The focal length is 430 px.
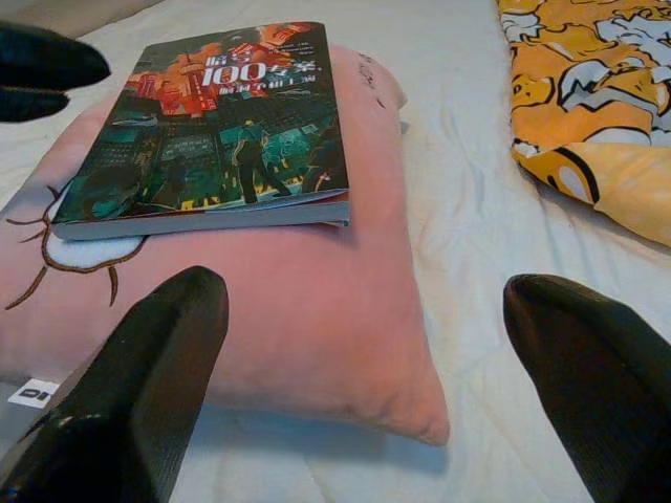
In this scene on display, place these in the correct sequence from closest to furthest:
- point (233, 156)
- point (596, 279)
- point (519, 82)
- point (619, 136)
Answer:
point (233, 156), point (596, 279), point (619, 136), point (519, 82)

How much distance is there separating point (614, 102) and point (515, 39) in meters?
0.292

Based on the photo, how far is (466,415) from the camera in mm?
256

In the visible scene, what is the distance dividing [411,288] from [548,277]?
0.145 metres

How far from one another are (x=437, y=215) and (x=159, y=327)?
13.41 inches

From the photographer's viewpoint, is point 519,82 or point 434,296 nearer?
point 434,296

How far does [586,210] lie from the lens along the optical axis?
1.231 ft

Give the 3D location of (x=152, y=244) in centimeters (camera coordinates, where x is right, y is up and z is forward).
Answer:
(-8.9, 0.1, 20.7)

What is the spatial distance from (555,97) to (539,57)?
0.142 m

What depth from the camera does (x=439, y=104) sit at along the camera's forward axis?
0.544m

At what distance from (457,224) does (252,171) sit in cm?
21.6

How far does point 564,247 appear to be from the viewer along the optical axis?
344 millimetres

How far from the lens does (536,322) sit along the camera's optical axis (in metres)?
0.089

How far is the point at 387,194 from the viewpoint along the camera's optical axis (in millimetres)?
260

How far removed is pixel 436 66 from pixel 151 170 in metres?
0.534

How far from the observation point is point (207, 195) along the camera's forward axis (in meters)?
0.212

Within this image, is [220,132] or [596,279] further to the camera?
[596,279]

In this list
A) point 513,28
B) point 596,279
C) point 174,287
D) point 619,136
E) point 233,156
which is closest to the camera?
point 174,287

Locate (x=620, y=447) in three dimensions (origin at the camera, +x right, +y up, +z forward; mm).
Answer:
(45, -31, 67)

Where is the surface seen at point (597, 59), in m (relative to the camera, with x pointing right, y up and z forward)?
(0.368, 0.265, 0.595)

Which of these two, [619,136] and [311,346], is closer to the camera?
[311,346]

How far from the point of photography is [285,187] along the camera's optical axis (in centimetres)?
21.0

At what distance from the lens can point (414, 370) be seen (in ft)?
0.691
